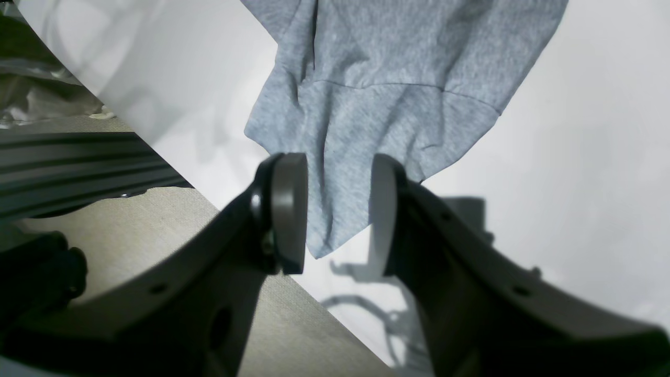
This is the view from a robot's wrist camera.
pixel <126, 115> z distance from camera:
11.8 inches
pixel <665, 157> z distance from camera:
7.8 inches
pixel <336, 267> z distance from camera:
11.0 inches
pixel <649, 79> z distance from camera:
7.6 inches
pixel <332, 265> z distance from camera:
11.0 inches
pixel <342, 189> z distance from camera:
10.5 inches
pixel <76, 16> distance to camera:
11.4 inches
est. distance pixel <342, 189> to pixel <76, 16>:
12.9 inches
